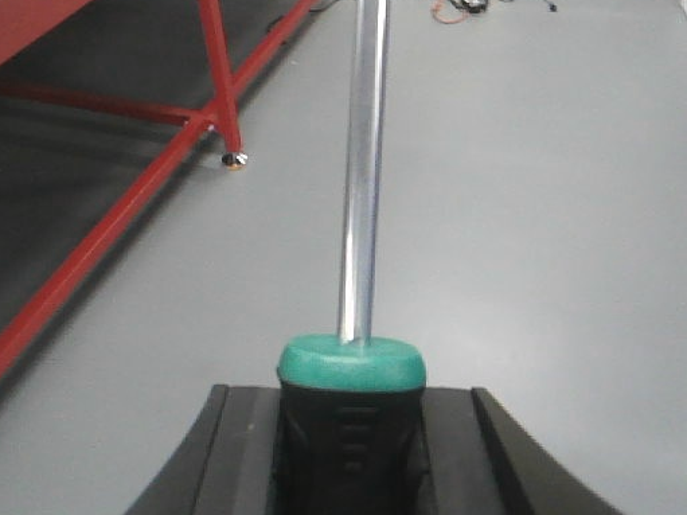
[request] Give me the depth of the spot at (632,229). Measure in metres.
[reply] 1.786 metres
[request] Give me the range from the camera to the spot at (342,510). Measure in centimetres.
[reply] 10.2 centimetres
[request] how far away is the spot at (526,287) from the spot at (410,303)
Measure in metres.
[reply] 0.292 metres
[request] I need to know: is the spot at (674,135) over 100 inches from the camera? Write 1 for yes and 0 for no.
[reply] 0
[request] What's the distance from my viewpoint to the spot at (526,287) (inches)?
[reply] 64.6 inches
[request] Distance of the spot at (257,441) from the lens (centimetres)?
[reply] 9.7 centimetres
